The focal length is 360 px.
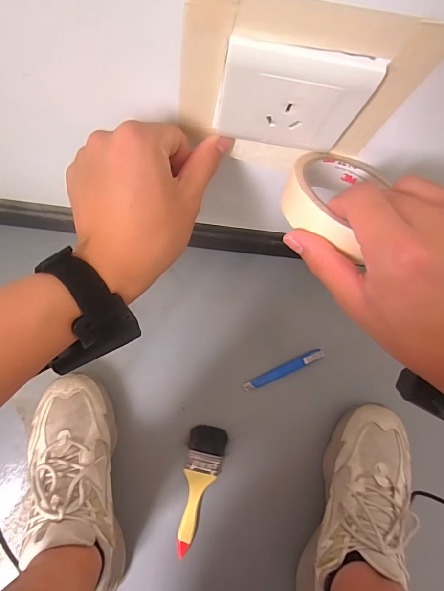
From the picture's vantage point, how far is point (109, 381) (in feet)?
1.747

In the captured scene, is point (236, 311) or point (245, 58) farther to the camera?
point (236, 311)

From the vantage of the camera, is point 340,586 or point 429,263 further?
point 340,586

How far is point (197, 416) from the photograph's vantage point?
528 mm

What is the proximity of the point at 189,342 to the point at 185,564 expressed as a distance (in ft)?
1.008

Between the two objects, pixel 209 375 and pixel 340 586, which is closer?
pixel 340 586

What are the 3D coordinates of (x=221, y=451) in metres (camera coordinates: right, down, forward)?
(0.000, 0.221, 0.511)

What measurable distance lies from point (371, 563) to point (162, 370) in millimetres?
343

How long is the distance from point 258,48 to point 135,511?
559mm

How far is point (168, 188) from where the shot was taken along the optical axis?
0.788 feet

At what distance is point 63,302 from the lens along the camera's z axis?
210 millimetres

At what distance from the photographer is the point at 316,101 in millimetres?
219

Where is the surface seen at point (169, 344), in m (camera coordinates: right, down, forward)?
(-0.079, 0.074, 0.542)

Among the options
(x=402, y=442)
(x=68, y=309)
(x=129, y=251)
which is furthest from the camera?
(x=402, y=442)

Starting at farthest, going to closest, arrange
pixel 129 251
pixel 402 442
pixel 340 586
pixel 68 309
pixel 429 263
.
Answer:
pixel 402 442, pixel 340 586, pixel 129 251, pixel 68 309, pixel 429 263

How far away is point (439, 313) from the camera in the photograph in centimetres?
18.7

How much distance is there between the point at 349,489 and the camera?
452 mm

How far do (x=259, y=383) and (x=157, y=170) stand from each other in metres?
0.383

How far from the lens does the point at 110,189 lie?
0.752 feet

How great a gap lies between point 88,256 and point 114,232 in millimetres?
23

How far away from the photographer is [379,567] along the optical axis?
387 mm

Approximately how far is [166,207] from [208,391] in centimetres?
35.5

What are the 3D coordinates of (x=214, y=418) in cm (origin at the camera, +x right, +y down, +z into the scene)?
(-1.1, 18.0, 52.8)
